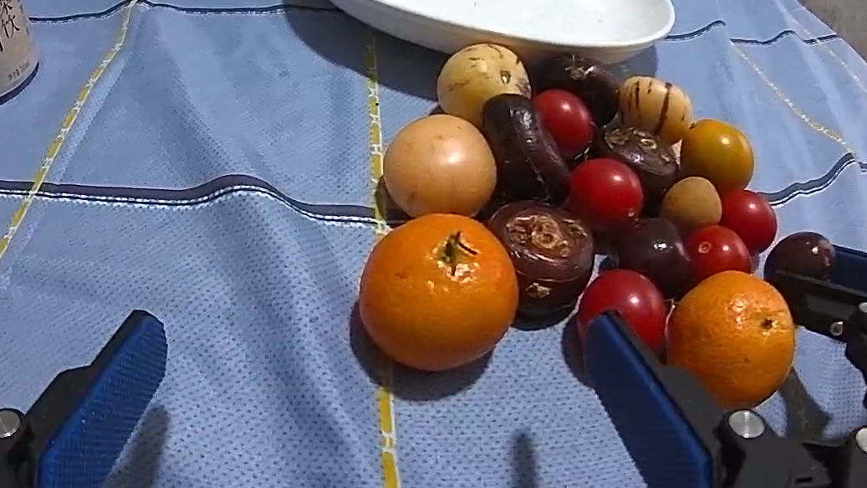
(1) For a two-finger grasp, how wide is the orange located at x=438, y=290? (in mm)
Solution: 45 mm
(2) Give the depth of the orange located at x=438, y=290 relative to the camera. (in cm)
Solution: 12.9 cm
